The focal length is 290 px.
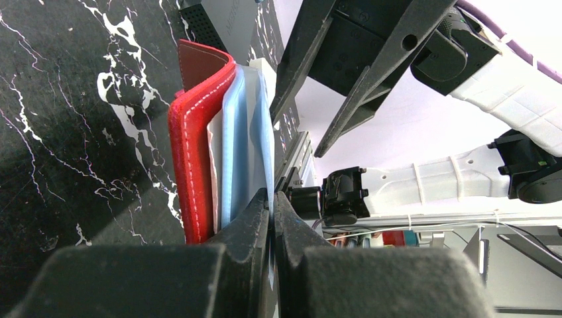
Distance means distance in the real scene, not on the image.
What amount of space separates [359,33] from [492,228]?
0.805 m

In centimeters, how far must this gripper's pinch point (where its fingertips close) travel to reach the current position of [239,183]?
3.9

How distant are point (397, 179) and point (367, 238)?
450mm

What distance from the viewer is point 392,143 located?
73.4 cm

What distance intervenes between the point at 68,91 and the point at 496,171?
479 mm

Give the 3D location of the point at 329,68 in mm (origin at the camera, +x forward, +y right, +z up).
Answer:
(214, 40, 70)

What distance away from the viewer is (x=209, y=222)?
0.103 m

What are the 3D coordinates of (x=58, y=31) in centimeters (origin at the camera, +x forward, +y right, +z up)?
(16.5, -12.7, 7.6)

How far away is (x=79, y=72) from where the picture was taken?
0.571 ft

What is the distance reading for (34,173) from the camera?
0.145m

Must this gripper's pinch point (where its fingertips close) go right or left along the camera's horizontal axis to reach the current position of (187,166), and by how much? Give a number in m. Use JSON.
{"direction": "left", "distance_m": 0.025}

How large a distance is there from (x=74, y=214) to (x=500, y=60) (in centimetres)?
35.8

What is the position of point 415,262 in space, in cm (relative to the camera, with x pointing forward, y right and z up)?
(3.3, 1.6, -1.2)

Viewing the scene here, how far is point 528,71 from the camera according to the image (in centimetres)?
27.2

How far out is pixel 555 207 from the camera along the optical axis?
0.679 metres

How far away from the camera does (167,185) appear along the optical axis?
0.238 meters

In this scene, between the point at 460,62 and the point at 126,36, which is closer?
the point at 126,36

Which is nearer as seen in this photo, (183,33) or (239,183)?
(239,183)

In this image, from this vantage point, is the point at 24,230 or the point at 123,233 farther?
the point at 123,233

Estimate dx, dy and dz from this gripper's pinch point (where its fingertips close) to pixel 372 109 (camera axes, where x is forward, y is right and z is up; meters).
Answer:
(0.067, 0.076, 0.057)

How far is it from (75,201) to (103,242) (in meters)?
0.032

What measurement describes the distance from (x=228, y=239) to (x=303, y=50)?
123 mm

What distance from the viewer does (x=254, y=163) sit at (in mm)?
120

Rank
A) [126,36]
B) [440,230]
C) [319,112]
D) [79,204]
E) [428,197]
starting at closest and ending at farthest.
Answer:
[79,204], [126,36], [428,197], [319,112], [440,230]

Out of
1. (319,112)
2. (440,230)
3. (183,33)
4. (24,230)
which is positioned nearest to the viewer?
(24,230)

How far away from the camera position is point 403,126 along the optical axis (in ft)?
2.321

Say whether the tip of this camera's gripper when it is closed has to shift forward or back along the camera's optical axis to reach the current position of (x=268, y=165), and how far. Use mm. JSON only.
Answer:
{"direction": "back", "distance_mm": 31}
